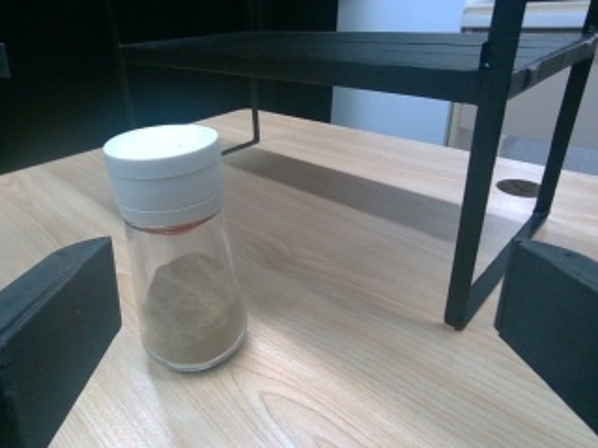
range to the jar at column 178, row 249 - 0.202 metres
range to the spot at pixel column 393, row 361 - 0.250 metres
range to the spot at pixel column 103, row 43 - 1.280 metres
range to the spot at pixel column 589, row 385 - 0.076 metres
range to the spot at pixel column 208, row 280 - 0.217 metres
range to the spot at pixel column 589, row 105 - 1.318 metres
